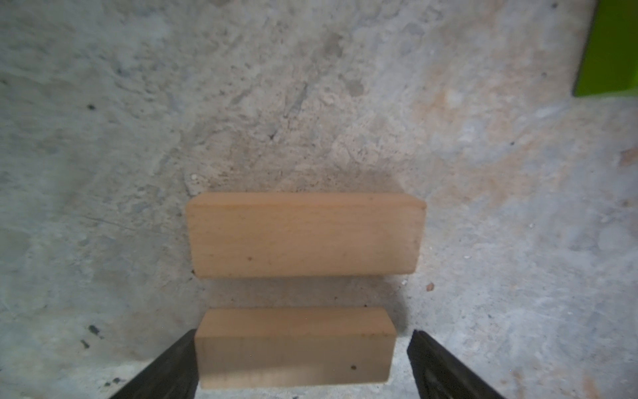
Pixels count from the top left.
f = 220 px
Seen from the camera, the plain tan bar at (295, 347) lies at a depth of 8.2 cm.
The arm's lateral step to align the jaws with the plain tan bar at (295, 347) is 0.4 cm left.
